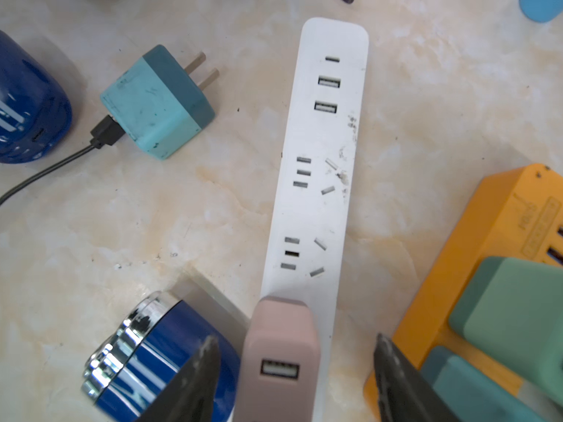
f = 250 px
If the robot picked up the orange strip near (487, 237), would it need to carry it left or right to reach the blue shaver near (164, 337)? left
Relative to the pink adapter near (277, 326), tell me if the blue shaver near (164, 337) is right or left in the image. left
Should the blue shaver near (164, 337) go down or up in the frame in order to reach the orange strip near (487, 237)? up
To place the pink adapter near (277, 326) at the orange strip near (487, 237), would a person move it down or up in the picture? up
